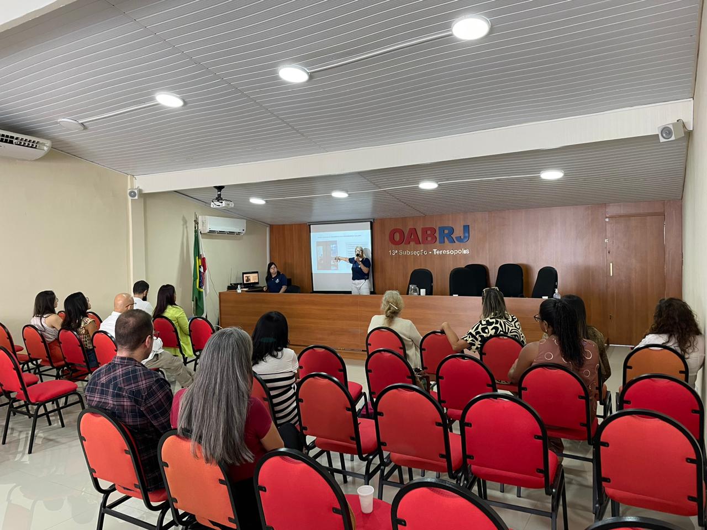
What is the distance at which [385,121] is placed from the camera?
4.80m

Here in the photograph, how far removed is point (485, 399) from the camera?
2.11 metres

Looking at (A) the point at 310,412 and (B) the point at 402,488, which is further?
(A) the point at 310,412

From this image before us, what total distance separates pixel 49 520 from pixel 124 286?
4936 mm

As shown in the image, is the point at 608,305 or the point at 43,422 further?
the point at 608,305

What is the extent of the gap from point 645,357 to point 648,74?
2275mm

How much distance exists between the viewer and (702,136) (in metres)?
3.00

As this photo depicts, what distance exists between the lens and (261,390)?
8.89ft

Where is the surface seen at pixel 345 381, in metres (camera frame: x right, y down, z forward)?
(-0.06, 0.88, 3.31)

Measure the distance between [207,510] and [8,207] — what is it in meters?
5.45

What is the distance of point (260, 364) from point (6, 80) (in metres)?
4.04

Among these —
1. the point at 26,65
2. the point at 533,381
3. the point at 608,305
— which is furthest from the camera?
the point at 608,305

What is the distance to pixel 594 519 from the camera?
2.49 metres

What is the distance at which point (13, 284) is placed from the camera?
5.55m

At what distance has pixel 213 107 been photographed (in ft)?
15.3

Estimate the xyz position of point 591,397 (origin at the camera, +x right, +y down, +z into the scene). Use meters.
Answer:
(1.49, 0.83, 2.74)

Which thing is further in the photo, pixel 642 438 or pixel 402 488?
pixel 642 438

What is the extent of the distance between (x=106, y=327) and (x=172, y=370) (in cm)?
86

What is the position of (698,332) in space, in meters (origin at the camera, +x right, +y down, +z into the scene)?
(2.49, 0.49, 3.16)

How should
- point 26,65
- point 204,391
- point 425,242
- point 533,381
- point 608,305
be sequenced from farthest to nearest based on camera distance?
point 425,242 > point 608,305 > point 26,65 > point 533,381 > point 204,391

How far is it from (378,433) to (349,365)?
4069mm

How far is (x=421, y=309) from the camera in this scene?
266 inches

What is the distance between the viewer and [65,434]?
13.3 ft
